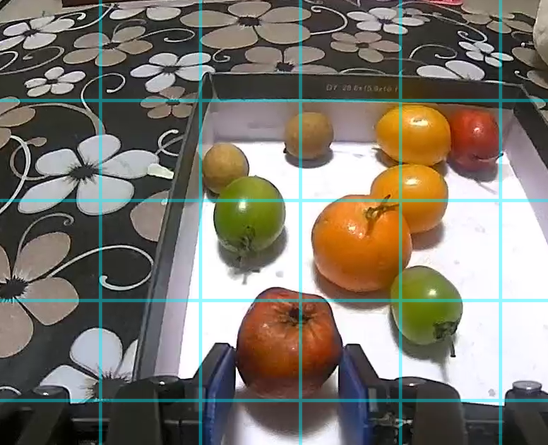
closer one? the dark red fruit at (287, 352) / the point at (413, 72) the dark red fruit at (287, 352)
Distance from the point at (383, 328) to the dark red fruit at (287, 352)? 6.7 centimeters
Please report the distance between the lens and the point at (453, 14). 45.4 centimeters
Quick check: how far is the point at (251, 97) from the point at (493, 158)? 13.2 centimeters
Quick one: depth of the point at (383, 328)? 20.1 centimeters
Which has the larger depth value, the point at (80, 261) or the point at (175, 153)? the point at (175, 153)
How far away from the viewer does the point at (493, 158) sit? 26.0 centimeters
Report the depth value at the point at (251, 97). 27.2 centimeters
